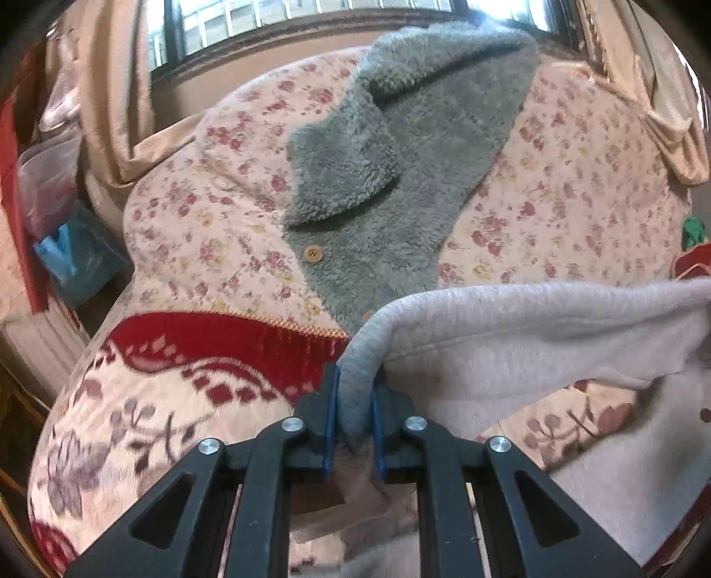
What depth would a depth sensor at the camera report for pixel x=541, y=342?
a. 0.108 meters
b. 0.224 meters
a

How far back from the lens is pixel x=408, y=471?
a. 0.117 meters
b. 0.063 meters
b

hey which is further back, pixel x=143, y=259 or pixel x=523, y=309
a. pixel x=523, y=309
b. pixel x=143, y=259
b

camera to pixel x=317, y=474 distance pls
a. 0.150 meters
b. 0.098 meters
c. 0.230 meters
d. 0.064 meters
d

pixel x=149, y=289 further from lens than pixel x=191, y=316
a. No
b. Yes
b

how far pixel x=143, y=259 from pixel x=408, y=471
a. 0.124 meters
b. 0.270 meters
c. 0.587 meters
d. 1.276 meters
c

